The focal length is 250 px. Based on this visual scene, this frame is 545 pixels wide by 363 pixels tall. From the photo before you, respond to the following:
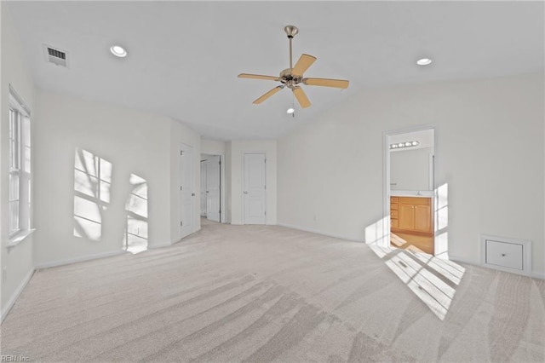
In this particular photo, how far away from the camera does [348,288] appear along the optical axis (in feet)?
9.14

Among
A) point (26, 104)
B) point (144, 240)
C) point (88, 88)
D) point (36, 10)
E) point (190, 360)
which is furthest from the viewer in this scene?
point (144, 240)

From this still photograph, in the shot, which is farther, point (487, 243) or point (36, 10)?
point (487, 243)

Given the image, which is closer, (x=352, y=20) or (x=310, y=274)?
(x=352, y=20)

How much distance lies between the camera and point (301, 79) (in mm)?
2709

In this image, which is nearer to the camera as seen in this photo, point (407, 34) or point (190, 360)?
point (190, 360)

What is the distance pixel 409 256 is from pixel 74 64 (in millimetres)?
5350

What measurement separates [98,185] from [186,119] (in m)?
1.98

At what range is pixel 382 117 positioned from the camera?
457 cm

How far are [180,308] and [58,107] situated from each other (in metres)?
3.39

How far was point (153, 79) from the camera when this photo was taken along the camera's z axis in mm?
3654

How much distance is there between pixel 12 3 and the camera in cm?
233

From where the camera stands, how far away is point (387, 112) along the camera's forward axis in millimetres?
4512

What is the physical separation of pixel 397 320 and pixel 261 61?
332 centimetres

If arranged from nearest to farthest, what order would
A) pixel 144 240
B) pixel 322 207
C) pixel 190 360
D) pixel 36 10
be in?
pixel 190 360 → pixel 36 10 → pixel 144 240 → pixel 322 207

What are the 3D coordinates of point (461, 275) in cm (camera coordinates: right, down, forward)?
(235, 117, 315)

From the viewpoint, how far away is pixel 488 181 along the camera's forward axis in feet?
11.3

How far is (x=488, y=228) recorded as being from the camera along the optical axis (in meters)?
3.46

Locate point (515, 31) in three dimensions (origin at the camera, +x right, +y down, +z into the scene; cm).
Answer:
(245, -151, 255)

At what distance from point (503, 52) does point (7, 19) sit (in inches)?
203

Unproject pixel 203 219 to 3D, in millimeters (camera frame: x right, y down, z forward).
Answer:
(-2228, 1231, 8242)

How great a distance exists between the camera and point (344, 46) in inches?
125

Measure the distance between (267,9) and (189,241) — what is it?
419 centimetres
